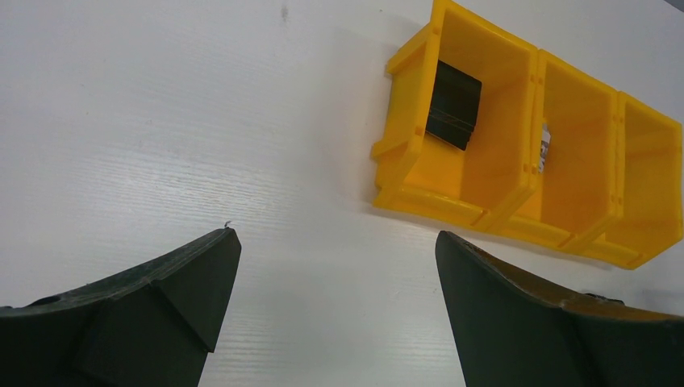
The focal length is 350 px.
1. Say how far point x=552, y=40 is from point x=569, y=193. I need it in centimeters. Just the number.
21.6
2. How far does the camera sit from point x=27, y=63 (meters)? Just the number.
0.241
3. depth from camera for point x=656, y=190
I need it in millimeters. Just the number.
414
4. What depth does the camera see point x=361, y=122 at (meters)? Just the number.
0.336
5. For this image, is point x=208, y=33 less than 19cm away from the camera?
No.
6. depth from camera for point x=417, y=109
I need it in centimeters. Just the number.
27.4
